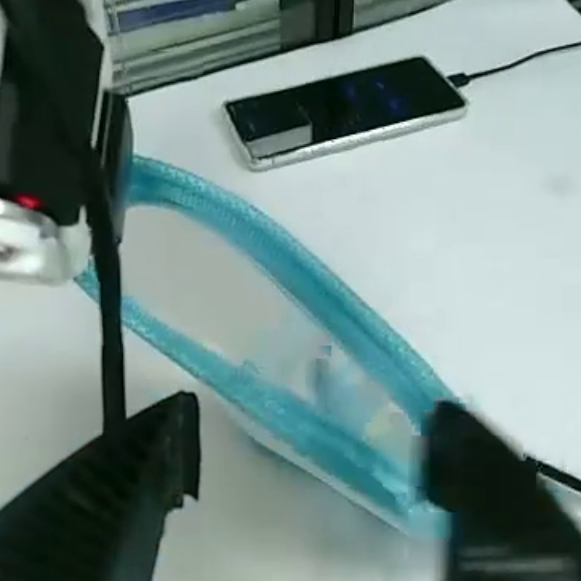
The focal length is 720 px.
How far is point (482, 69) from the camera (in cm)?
57.7
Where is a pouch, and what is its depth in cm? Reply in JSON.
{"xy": [261, 325], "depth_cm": 38.4}
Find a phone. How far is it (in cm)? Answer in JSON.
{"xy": [341, 103], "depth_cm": 54.7}
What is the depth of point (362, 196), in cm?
48.0
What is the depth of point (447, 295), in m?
0.411
